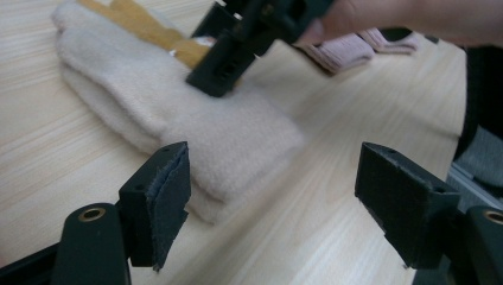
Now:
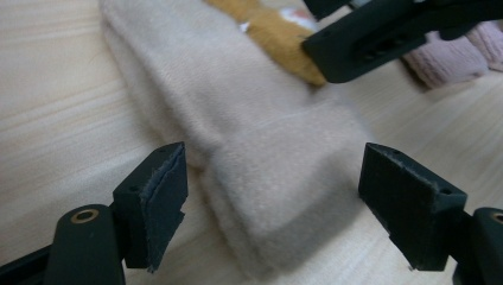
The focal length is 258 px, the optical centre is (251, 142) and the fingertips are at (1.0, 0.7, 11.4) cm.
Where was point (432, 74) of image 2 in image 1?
[330, 62]
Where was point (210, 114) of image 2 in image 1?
[155, 109]
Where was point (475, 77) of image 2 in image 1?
[367, 60]
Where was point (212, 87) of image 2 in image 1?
[154, 90]
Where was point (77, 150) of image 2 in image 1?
[56, 163]
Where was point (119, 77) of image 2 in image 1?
[80, 107]
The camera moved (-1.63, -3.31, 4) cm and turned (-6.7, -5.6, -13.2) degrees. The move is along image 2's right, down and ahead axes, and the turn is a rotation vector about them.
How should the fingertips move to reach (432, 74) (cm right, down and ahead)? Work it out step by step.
Same point in image 1: (330, 62)
Lens distortion: small
With the camera's turn undone = (330, 62) rotated by (6.7, 5.6, 13.2) degrees = (384, 49)
Shift in x = 384 - 432 = -48 px
Pixels from centre = 384 - 251 = 133 px
Depth = (focal length × move right - pixels from centre × move ahead) / shift = (258 × (-1.63) - 133 × 4) / (-48) = (-420.54 - 532) / (-48) = -952.54 / (-48) = 19.8 cm
Right of the camera = (x - centre x) × depth / focal length = (432 - 251) × 19.8 / 258 = 13.9 cm
Down from the camera = (y - centre y) × depth / focal length = (74 - 142) × 19.8 / 258 = -5.2 cm
From the fingertips = (right, down, depth) - fingertips = (13.9, -5.2, 19.8) - (1.0, 0.7, 11.4) = (12.9, -5.9, 8.4) cm
Between the fingers? no
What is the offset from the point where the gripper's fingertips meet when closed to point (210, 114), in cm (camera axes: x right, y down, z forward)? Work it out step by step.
Same point in image 1: (155, 109)
Lens distortion: small
With the camera's turn undone = (155, 109) rotated by (6.7, 5.6, 13.2) degrees = (194, 61)
Shift in y = 61 - 114 = -53 px
Pixels from centre = 61 - 142 = -81 px
Depth = (focal length × move down - pixels from centre × move ahead) / shift = (258 × (-3.31) - (-81) × 4) / (-53) = (-853.98 - (-324)) / (-53) = -529.98 / (-53) = 10.0 cm
Right of the camera = (x - centre x) × depth / focal length = (210 - 251) × 10.0 / 258 = -1.6 cm
Down from the camera = (y - centre y) × depth / focal length = (114 - 142) × 10.0 / 258 = -1.1 cm
From the fingertips = (right, down, depth) - fingertips = (-1.6, -1.1, 10.0) - (1.0, 0.7, 11.4) = (-2.6, -1.8, -1.4) cm
Between the fingers? no
